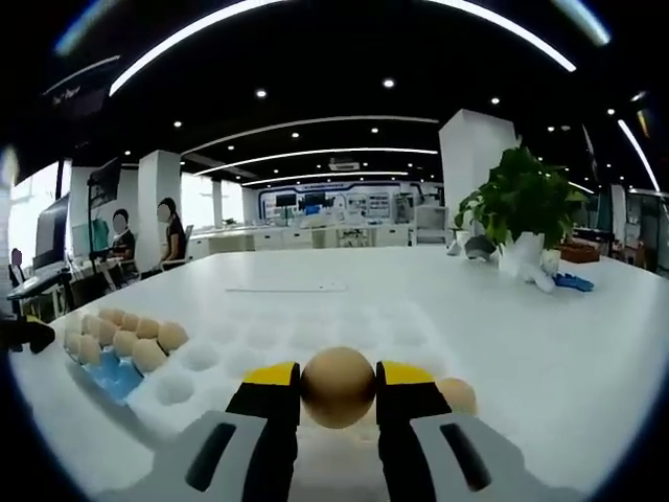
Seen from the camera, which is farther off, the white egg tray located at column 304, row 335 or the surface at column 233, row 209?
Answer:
surface at column 233, row 209
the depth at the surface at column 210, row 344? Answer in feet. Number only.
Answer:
0.7
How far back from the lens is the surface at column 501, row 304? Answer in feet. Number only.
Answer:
1.1
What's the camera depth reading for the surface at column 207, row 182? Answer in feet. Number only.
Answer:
16.6
